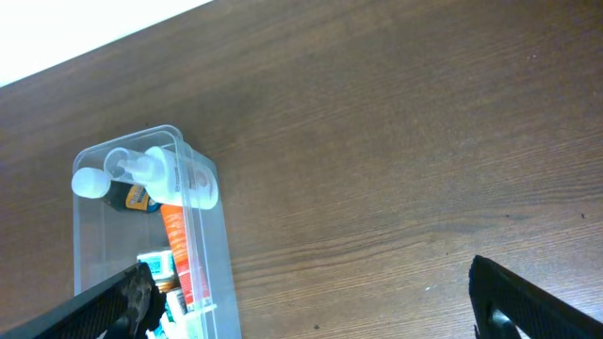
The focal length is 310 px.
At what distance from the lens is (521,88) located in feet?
1.136

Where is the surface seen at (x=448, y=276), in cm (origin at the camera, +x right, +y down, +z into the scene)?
(15.8, 11.4, 32.1)

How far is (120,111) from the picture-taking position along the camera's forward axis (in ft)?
1.517

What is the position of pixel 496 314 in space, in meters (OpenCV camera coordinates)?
(0.051, 0.038, 0.079)

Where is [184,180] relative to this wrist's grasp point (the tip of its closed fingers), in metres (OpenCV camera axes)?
(-0.116, -0.023, 0.216)

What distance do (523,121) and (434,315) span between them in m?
0.234

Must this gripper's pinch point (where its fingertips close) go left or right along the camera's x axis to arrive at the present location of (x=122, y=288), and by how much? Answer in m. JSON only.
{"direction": "left", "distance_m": 0.043}

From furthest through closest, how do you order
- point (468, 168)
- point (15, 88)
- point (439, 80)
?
point (15, 88) → point (439, 80) → point (468, 168)

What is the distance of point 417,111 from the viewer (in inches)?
14.40

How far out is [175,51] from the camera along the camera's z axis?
46.5 cm

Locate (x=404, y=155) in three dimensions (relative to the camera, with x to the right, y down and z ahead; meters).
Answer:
(0.124, -0.015, 0.358)

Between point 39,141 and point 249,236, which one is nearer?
point 249,236

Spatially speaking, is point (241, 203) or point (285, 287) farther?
point (241, 203)

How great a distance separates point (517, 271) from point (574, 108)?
0.618 feet

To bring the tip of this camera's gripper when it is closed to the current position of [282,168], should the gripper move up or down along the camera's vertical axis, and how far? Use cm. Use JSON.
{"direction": "up", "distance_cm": 3.5}

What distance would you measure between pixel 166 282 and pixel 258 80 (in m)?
0.282

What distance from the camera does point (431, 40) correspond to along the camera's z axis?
1.251 feet

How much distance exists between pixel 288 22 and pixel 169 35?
0.193 m

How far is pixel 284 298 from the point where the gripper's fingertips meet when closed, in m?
0.283

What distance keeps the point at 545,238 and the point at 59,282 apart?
0.601m

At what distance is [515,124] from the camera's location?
1.112 feet

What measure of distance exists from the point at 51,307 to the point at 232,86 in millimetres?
395

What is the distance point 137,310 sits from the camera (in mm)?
78

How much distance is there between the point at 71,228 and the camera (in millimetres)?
436

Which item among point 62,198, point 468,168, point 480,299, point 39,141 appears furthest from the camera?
point 39,141

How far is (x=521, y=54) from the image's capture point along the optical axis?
1.163 feet

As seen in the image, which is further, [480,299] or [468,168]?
[468,168]
